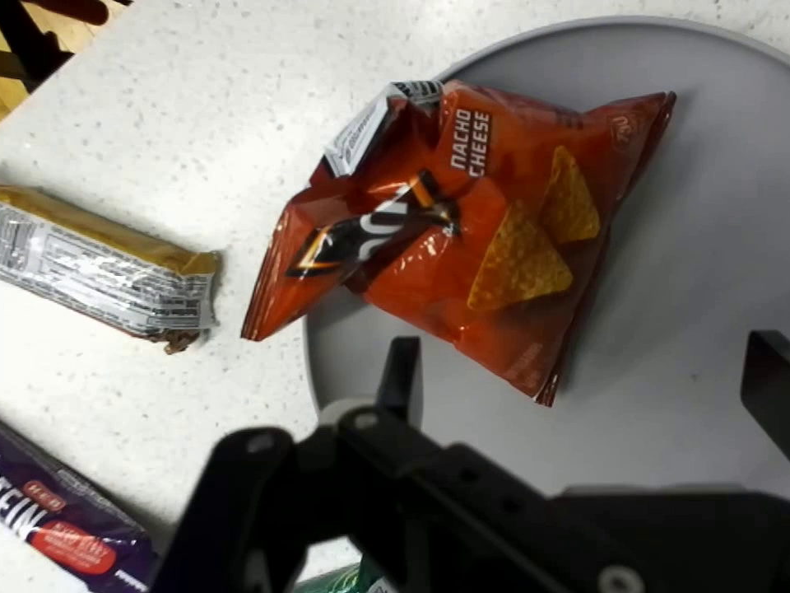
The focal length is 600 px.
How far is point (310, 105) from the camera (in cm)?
26.2
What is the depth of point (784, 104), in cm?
23.7
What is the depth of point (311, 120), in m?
0.263
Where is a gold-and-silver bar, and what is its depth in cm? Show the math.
Pixel: (87, 255)
Edge pixels: (62, 304), (95, 214)
Apparent size = √((95 - 62)² + (304 - 214)²) = 96 px
True size ≈ 4.3 cm
Distance = focal length × true size / apparent size = 600 × 4.3 / 96 = 26.9 cm
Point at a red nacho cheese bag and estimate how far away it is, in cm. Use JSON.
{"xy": [457, 240], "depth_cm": 20.7}
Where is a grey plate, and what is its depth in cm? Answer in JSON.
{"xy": [761, 246], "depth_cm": 25.4}
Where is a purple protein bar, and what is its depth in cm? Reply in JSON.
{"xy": [38, 497], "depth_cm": 29.1}
